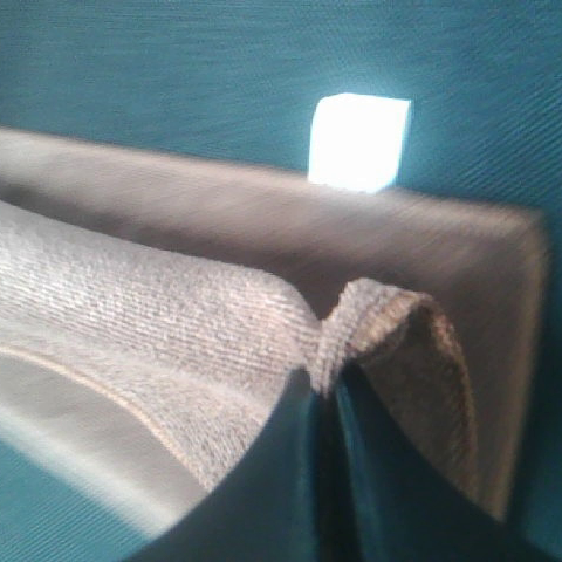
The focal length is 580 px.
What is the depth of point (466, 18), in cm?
13.7
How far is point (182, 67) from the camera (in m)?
0.183
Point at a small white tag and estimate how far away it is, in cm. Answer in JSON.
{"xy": [357, 141], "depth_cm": 15.4}
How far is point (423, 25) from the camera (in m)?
0.144
